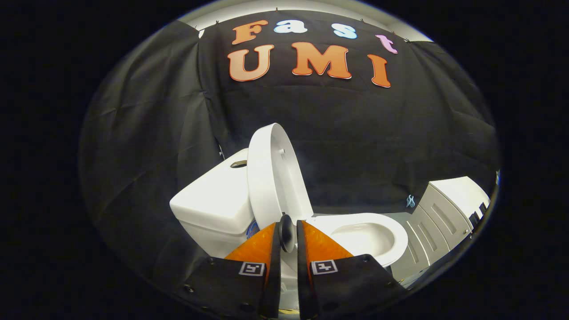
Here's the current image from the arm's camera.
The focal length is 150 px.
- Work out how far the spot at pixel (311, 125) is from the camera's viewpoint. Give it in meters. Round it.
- 0.93 meters.
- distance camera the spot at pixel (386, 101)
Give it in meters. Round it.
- 0.79 meters.
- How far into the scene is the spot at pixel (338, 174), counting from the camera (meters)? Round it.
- 1.06 meters.
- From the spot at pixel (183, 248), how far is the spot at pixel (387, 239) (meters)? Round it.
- 1.17 meters.
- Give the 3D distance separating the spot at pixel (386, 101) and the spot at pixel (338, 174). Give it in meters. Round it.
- 0.76 meters.
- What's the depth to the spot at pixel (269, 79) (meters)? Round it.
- 0.80 meters.
